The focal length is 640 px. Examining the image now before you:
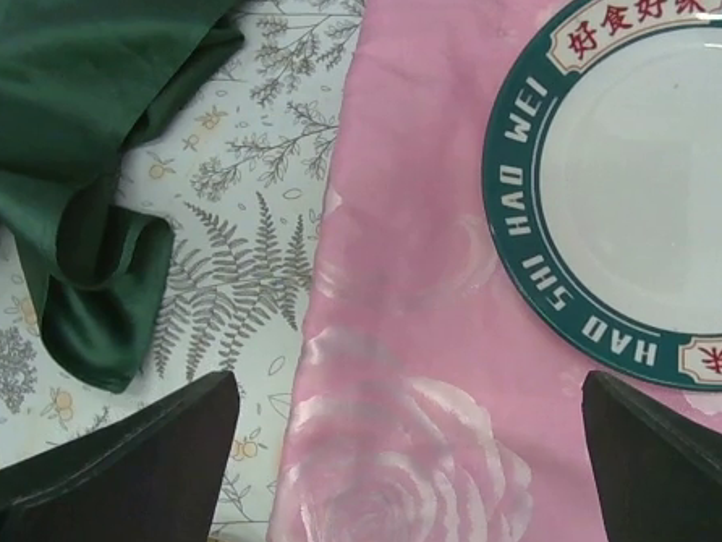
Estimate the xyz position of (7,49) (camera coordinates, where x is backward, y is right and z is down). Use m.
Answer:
(-0.338, -0.176, -0.111)

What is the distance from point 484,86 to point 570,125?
4.8cm

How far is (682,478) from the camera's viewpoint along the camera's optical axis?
0.295ft

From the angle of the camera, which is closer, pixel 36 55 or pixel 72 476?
pixel 72 476

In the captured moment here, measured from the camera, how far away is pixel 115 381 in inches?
14.00

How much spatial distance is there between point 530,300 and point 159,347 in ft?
0.664

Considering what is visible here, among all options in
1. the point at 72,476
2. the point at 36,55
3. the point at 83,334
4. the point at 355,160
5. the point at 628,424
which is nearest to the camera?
the point at 72,476

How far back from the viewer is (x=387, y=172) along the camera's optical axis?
0.312 m

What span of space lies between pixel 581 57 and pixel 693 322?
0.447 ft

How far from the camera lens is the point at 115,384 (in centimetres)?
35.5

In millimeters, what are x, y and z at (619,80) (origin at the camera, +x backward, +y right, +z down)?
(-300, 124, -92)

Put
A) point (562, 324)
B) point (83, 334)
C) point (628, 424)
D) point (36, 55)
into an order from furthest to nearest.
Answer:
point (83, 334) → point (36, 55) → point (562, 324) → point (628, 424)

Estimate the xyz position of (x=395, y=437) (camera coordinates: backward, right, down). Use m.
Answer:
(-0.297, 0.017, 0.079)

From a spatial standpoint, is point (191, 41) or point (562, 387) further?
point (191, 41)

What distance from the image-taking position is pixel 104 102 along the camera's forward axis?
0.352 metres

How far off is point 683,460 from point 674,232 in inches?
8.69

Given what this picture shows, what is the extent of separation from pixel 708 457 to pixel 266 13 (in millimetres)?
345

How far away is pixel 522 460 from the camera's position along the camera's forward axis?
0.290 meters

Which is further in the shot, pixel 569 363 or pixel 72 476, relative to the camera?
pixel 569 363

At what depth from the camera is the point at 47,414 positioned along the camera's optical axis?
36.9 cm

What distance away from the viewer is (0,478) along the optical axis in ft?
0.291

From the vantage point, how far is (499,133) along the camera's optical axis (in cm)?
30.1

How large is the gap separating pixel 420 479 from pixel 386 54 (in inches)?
8.16
